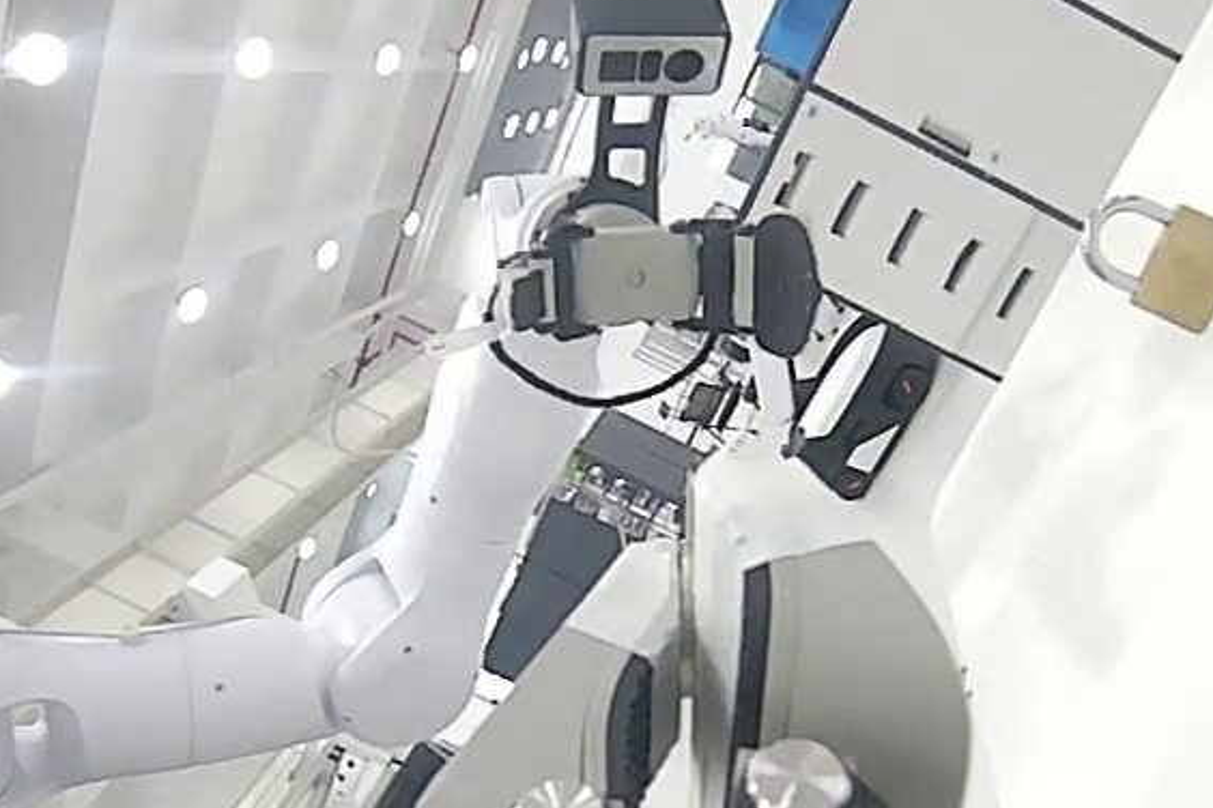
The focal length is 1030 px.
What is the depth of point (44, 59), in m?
3.739
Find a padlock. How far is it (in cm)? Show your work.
Pixel: (1194, 256)
Opposite edges: (1134, 303), (1179, 208)
Size in the image = √((1179 - 1134)² + (303 - 208)²) = 105 px
Actual size ≈ 4.2 cm
Depth = focal length · actual size / size in the image = 1030 · 4.2 / 105 = 41.2 cm
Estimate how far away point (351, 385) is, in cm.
643.2
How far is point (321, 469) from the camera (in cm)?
610.1
